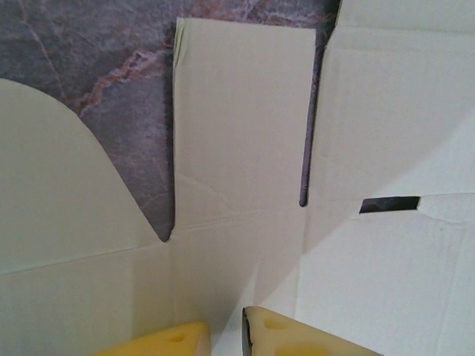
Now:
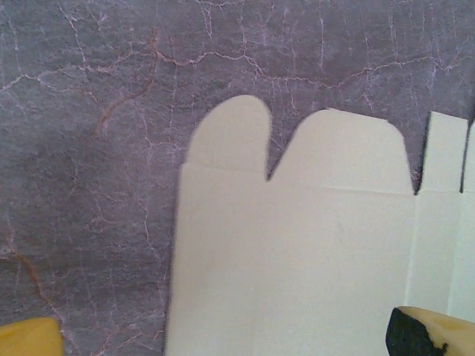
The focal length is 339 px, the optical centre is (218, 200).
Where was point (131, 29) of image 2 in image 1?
out of view
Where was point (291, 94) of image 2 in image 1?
out of view
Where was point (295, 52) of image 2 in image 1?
out of view
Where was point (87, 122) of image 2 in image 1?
out of view
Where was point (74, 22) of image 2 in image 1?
out of view
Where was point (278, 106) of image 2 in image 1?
out of view
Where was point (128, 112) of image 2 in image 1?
out of view
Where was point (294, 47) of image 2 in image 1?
out of view
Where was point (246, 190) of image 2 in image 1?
out of view
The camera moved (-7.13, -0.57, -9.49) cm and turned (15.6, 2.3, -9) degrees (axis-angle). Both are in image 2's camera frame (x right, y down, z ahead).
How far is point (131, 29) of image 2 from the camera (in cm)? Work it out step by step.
In image 1: out of view, so can't triangulate
Depth ≈ 12.4 cm
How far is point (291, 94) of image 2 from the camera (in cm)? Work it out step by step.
In image 1: out of view, so can't triangulate
Depth ≈ 15.4 cm
